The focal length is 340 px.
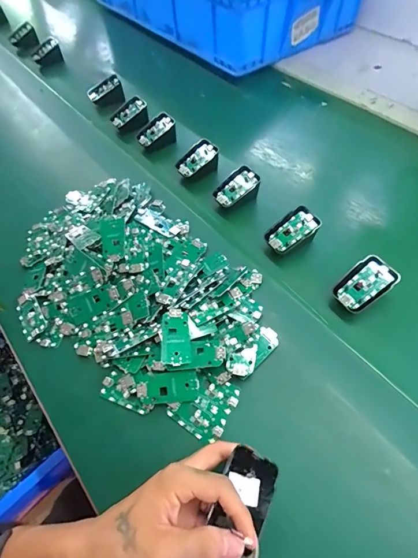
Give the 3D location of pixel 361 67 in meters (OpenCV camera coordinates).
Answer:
(0.328, -0.455, 0.740)

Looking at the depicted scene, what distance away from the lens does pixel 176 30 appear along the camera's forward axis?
0.783 meters

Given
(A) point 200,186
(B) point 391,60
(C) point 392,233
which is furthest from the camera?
(B) point 391,60

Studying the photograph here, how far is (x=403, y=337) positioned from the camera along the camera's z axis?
0.677 m

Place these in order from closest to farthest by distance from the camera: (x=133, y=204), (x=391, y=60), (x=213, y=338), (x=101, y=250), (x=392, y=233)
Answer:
(x=213, y=338)
(x=101, y=250)
(x=133, y=204)
(x=392, y=233)
(x=391, y=60)

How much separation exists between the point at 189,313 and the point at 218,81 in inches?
22.28

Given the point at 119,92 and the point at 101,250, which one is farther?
the point at 119,92

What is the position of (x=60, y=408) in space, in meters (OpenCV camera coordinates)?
(-0.163, 0.141, 0.378)

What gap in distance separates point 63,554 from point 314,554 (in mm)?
205

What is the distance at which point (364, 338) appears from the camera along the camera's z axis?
70.3 centimetres

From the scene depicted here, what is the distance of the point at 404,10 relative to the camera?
1081 millimetres

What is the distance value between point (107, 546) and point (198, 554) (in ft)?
0.212

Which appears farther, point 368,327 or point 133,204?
point 368,327

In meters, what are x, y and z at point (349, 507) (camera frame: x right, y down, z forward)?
(0.126, 0.204, 0.308)

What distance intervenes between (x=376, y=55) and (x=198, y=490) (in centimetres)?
91.0

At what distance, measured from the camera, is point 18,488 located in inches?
21.59

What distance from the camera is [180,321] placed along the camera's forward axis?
38.5cm

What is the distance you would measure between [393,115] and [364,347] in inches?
17.56

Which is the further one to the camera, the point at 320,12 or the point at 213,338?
the point at 320,12

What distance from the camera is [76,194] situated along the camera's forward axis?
0.533 metres

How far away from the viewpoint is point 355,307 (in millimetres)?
396

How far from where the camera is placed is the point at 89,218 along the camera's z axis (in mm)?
504

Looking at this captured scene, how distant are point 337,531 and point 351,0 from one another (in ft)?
3.295
